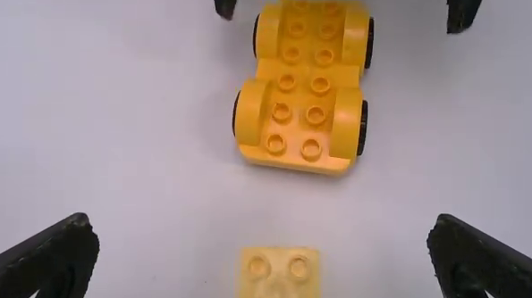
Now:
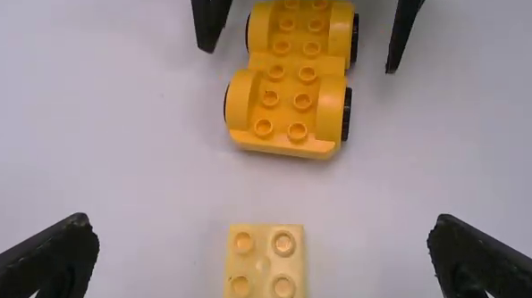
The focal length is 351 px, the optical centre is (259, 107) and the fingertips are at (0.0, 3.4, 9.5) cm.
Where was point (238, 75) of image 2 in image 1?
[247, 85]
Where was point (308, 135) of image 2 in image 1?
[323, 152]
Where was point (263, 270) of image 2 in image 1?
[278, 297]
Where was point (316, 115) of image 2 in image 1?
[331, 131]
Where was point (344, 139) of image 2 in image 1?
[359, 154]
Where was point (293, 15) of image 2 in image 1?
[304, 19]
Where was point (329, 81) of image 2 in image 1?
[344, 94]
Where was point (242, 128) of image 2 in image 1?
[253, 143]
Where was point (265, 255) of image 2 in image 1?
[280, 281]
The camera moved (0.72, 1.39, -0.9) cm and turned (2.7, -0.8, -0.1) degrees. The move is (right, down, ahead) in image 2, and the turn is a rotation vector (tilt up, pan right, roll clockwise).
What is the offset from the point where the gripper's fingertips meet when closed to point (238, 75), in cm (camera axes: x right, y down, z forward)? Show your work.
Same point in image 1: (247, 85)
Lens distortion: small
Without the rotation = (247, 85) rotated by (-2.7, 0.8, 0.1) degrees = (252, 102)
Disparity in y = 102 - 75 = 27 px
Pixels from centre = 102 - 107 = -5 px
Depth = (focal length · move down - pixels from centre · move ahead) / disparity = (351 · 1.39 - (-5) · (-0.9)) / 27 = (487.89 - 4.5) / 27 = 483.39 / 27 = 17.9 cm
Right of the camera = (x - centre x) · depth / focal length = (238 - 259) · 17.9 / 351 = -1.1 cm
Down from the camera = (y - centre y) · depth / focal length = (75 - 107) · 17.9 / 351 = -1.6 cm
Offset = (right, down, depth) - fingertips = (-1.1, -1.6, 17.9) - (0.0, 3.4, 9.5) = (-1.1, -5.0, 8.4) cm
Is that point where the fingertips would close? no
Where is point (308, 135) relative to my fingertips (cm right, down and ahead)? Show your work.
Same point in image 1: (323, 152)
Lens distortion: small
Without the rotation = (323, 152) rotated by (-2.7, 0.8, 0.1) degrees = (328, 169)
Disparity in y = 169 - 135 = 34 px
Pixels from centre = 169 - 107 = 62 px
Depth = (focal length · move down - pixels from centre · move ahead) / disparity = (351 · 1.39 - 62 · (-0.9)) / 34 = (487.89 - (-55.8)) / 34 = 543.69 / 34 = 16.0 cm
Right of the camera = (x - centre x) · depth / focal length = (308 - 259) · 16.0 / 351 = 2.2 cm
Down from the camera = (y - centre y) · depth / focal length = (135 - 107) · 16.0 / 351 = 1.3 cm
Offset = (right, down, depth) - fingertips = (2.2, 1.3, 16.0) - (0.0, 3.4, 9.5) = (2.2, -2.1, 6.5) cm
Is that point where the fingertips would close? no
